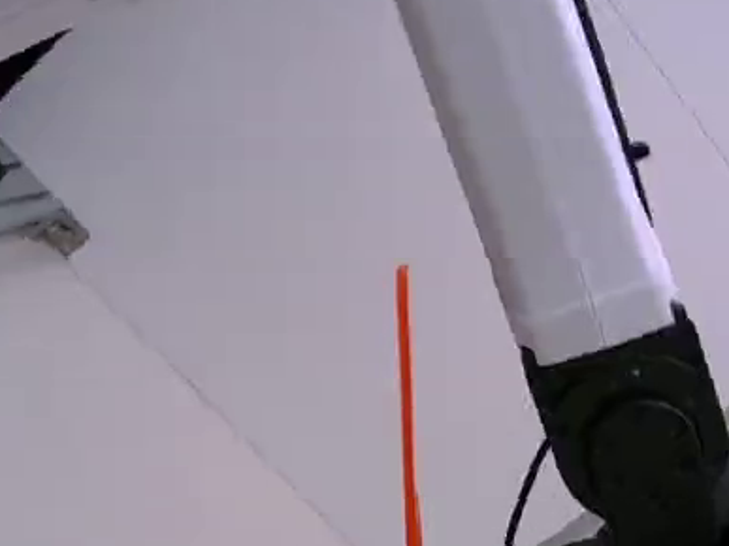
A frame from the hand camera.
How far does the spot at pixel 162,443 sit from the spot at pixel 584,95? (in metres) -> 0.598m.
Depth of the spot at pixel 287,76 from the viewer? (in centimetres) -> 77.3cm.
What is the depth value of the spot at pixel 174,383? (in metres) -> 0.819m.
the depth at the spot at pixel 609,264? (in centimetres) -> 23.3cm.
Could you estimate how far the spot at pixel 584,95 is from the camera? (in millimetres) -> 232mm.
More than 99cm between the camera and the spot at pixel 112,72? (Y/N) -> N.
